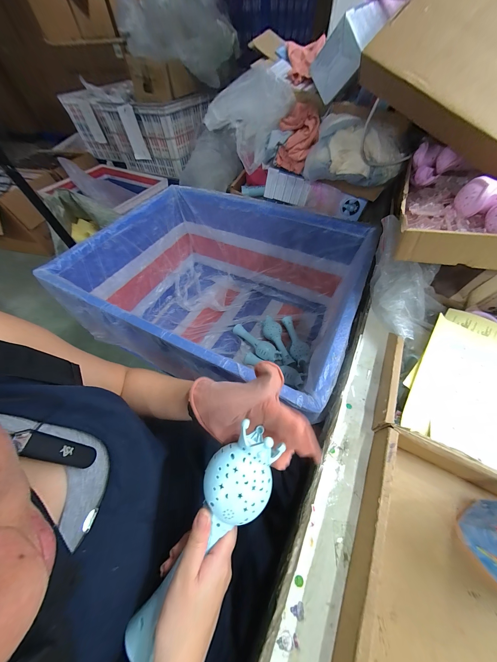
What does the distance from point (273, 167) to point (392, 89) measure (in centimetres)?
31.9

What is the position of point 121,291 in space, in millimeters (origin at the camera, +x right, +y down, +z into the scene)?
(-493, -154, 828)

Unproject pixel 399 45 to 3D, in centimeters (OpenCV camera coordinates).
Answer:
(25.6, -48.3, 36.1)

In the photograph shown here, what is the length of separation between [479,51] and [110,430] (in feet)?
2.518

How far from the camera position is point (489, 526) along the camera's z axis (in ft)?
0.801

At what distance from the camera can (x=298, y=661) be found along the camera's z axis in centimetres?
23.2

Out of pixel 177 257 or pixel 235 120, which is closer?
pixel 235 120

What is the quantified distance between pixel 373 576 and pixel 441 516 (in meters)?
0.146

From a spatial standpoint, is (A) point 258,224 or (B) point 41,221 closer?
(A) point 258,224

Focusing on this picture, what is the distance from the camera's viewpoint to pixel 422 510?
29.5cm

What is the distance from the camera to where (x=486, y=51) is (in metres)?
0.337

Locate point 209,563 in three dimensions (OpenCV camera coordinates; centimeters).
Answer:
(-4.0, 23.9, 21.9)

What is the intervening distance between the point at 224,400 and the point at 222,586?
0.588 ft

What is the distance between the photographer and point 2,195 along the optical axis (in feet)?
4.589

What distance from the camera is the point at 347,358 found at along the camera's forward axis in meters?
0.438

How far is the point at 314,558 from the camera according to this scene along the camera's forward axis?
276 mm

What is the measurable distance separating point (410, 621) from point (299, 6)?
9.713 feet

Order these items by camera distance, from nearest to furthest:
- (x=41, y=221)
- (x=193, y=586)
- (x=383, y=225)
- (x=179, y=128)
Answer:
(x=193, y=586) → (x=383, y=225) → (x=179, y=128) → (x=41, y=221)

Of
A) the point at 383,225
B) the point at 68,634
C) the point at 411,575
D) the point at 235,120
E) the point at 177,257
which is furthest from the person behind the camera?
the point at 177,257

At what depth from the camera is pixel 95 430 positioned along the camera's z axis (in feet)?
0.743

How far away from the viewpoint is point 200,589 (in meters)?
0.203

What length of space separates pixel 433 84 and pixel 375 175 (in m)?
0.200

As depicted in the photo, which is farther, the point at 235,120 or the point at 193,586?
the point at 235,120
